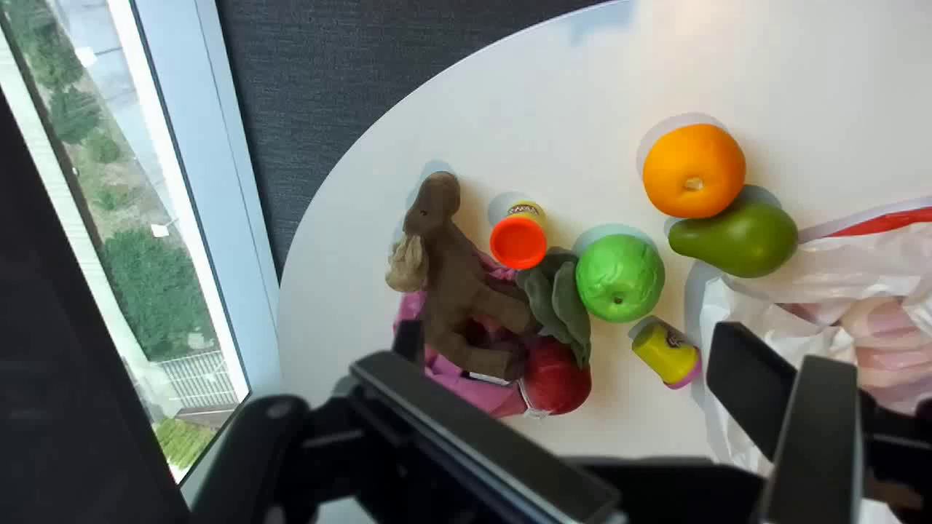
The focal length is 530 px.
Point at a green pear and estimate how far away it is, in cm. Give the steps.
Position in the image: (738, 236)
Endpoints: (719, 269), (749, 195)
Size in the image = √((749 - 719)² + (269 - 195)²) = 80 px
True size ≈ 6.6 cm
Distance = focal length × true size / size in the image = 530 × 6.6 / 80 = 43.7 cm
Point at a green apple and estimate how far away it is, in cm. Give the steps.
Position in the image: (619, 281)
Endpoints: (620, 234), (620, 322)
Size in the image = 322 - 234 = 88 px
True size ≈ 7.8 cm
Distance = focal length × true size / size in the image = 530 × 7.8 / 88 = 47.0 cm
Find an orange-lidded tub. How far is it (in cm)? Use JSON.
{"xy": [518, 241], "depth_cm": 48.4}
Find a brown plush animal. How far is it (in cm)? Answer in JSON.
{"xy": [451, 290], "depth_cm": 51.1}
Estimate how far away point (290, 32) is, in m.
1.295
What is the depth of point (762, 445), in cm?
13.6
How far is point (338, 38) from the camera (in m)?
1.277
